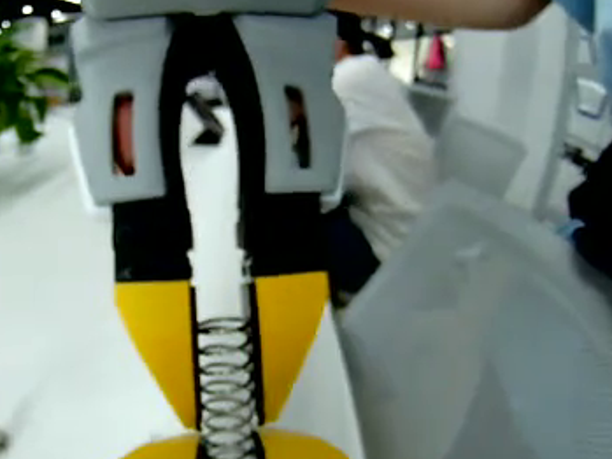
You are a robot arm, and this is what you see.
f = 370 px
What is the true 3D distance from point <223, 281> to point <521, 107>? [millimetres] 1766
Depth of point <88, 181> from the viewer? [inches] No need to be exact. 3
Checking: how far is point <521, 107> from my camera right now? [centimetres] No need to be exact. 153
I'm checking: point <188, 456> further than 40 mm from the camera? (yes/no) yes
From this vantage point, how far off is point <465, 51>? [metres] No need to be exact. 2.00
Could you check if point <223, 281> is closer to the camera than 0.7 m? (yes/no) yes
